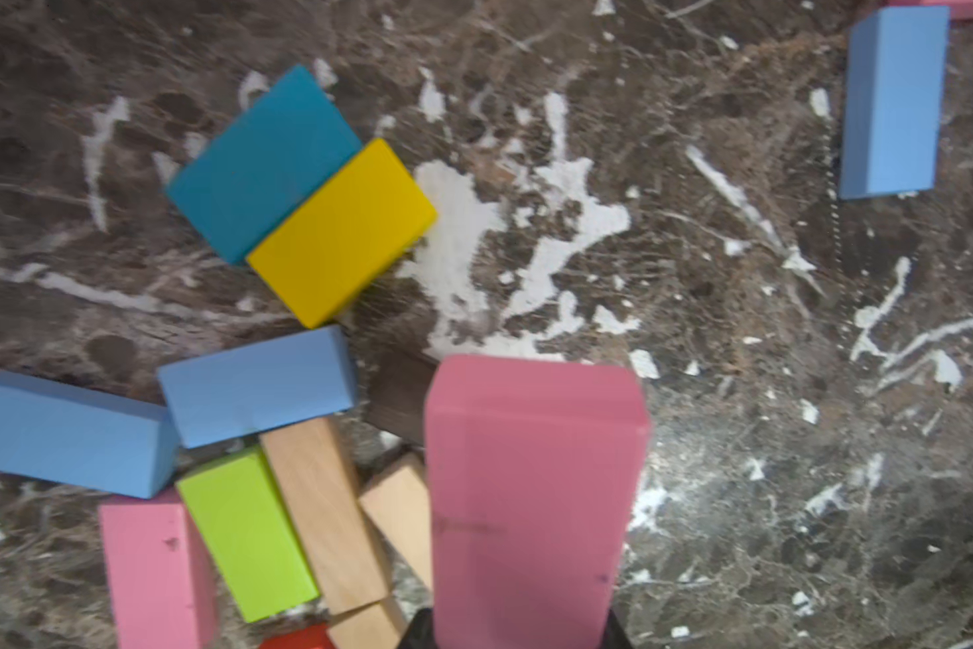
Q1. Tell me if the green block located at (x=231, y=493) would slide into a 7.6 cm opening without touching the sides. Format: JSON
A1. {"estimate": true}

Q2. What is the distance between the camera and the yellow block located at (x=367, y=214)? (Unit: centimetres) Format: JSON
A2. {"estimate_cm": 15.4}

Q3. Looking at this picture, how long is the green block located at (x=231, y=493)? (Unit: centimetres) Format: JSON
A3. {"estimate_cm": 6.1}

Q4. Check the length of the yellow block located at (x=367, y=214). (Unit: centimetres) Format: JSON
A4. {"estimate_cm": 6.0}

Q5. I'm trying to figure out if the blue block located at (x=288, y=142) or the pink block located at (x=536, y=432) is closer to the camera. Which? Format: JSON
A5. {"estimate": "pink block"}

